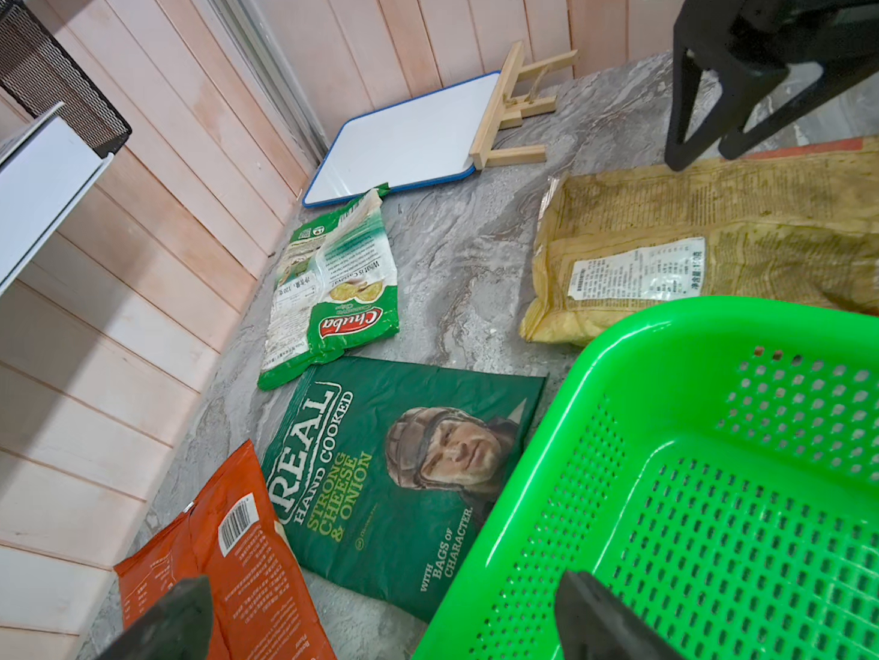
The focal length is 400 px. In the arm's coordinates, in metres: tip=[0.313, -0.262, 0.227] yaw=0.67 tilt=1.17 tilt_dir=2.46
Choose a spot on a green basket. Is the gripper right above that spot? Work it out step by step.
Green basket: at (744, 467)
Going straight down, the gripper lands at: (532, 640)
Error right in the image ≈ 0.136 m
Error up in the image ≈ 0.078 m
Image right, in the arm's axes = (cos(yaw), sin(yaw)) = (cos(0.67), sin(0.67)) = (0.784, 0.621)
Image up, in the arm's axes = (-sin(yaw), cos(yaw)) = (-0.621, 0.784)
Move = error right × image right + error up × image up = 0.136 × (0.784, 0.621) + 0.078 × (-0.621, 0.784) = (0.058, 0.146) m
New position = tip + move = (0.313, -0.262) + (0.058, 0.146) = (0.371, -0.116) m
Length of the move = √(0.058² + 0.146²) = 0.157 m
Lined up (within 0.02 m)? 0.157 ≥ 0.02, so no
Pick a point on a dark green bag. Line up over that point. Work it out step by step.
Dark green bag: at (396, 447)
Going straight down, the gripper lands at: (532, 640)
Error right in the image ≈ -0.089 m
Error up in the image ≈ 0.134 m
Image right, in the arm's axes = (cos(yaw), sin(yaw)) = (cos(0.67), sin(0.67)) = (0.784, 0.621)
Image up, in the arm's axes = (-sin(yaw), cos(yaw)) = (-0.621, 0.784)
Move = error right × image right + error up × image up = -0.089 × (0.784, 0.621) + 0.134 × (-0.621, 0.784) = (-0.153, 0.050) m
New position = tip + move = (0.313, -0.262) + (-0.153, 0.050) = (0.160, -0.212) m
Length of the move = √((-0.153)² + 0.050²) = 0.161 m
Lined up before moving (within 0.02 m)? 0.161 ≥ 0.02, so no
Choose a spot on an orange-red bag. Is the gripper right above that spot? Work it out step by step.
Orange-red bag: at (272, 645)
Going straight down, the gripper lands at: (532, 640)
Error right in the image ≈ -0.193 m
Error up in the image ≈ 0.005 m
Image right, in the arm's axes = (cos(yaw), sin(yaw)) = (cos(0.67), sin(0.67)) = (0.784, 0.621)
Image up, in the arm's axes = (-sin(yaw), cos(yaw)) = (-0.621, 0.784)
Move = error right × image right + error up × image up = -0.193 × (0.784, 0.621) + 0.005 × (-0.621, 0.784) = (-0.154, -0.116) m
New position = tip + move = (0.313, -0.262) + (-0.154, -0.116) = (0.159, -0.378) m
Length of the move = √((-0.154)² + (-0.116)²) = 0.193 m
Lined up (within 0.02 m)? 0.193 ≥ 0.02, so no
